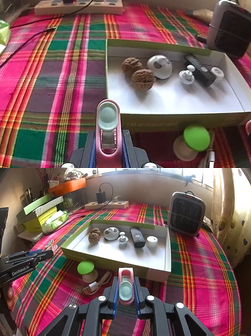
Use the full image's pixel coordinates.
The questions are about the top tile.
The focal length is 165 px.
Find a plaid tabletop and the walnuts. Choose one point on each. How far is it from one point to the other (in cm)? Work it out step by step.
Plaid tabletop: pixel (43, 99), depth ~ 20.9 cm
Walnuts: pixel (138, 73), depth ~ 21.2 cm
Offset in the image plane ~ 13.0 cm
Depth offset = 21.2 - 20.9 = 0.3 cm
Straight-line distance = sqrt(offset in the image plane**2 + depth offset**2) = sqrt(13.0**2 + 0.3**2) = 13.0 cm
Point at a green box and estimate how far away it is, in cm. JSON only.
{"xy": [187, 119], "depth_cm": 16.2}
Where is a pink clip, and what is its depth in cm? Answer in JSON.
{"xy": [108, 131], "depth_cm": 10.9}
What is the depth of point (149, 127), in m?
0.170
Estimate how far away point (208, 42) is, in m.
0.327
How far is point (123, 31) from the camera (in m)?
0.347
